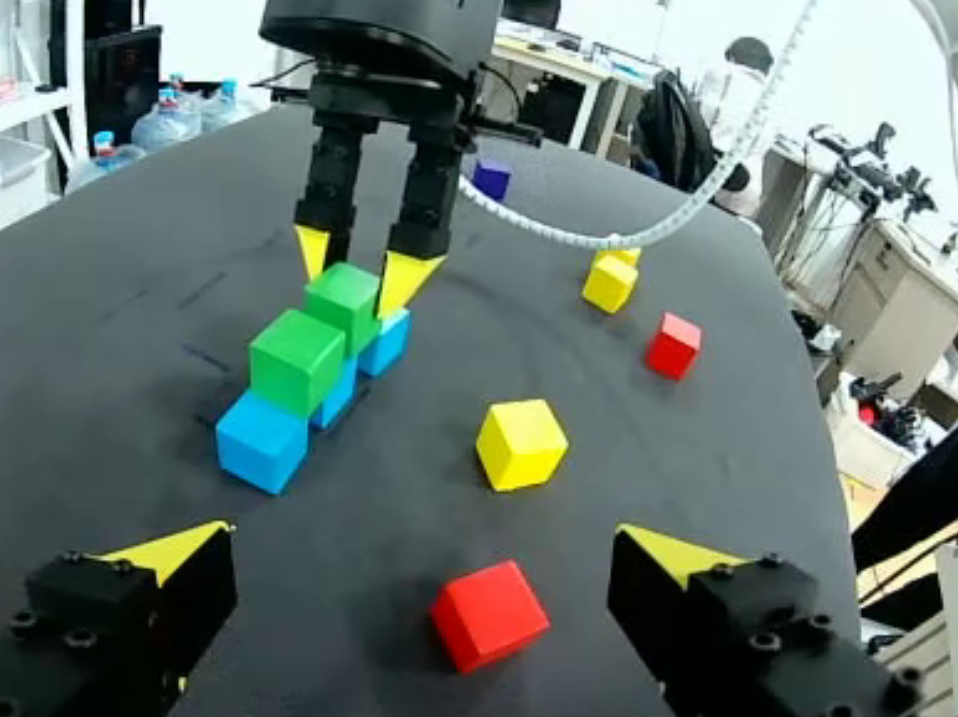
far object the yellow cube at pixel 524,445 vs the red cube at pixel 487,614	The yellow cube.
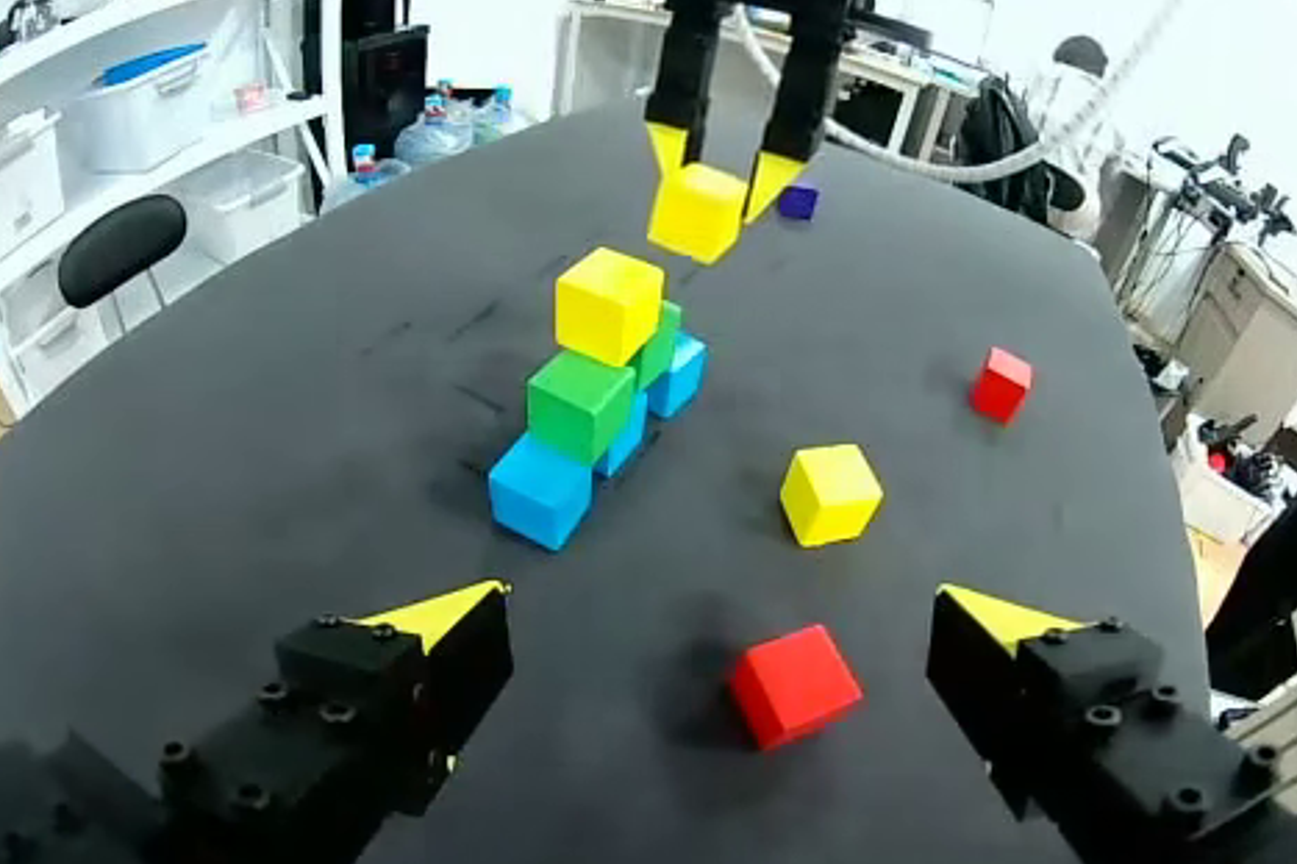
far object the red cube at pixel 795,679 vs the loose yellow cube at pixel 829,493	The loose yellow cube.
